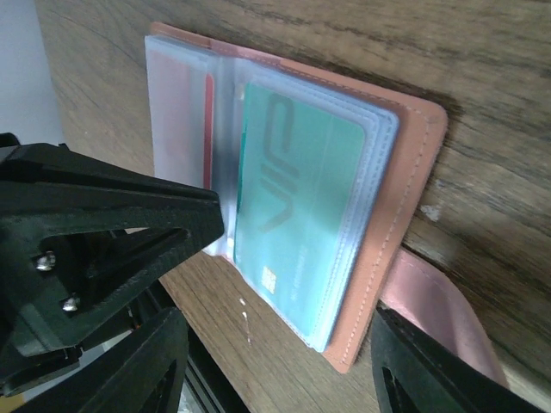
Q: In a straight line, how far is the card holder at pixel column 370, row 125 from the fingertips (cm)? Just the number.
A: 6.1
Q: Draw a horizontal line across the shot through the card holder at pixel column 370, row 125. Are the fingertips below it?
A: yes
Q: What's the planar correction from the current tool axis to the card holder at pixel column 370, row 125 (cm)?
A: right by 2.3 and up by 5.4
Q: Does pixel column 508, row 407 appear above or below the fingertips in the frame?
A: below
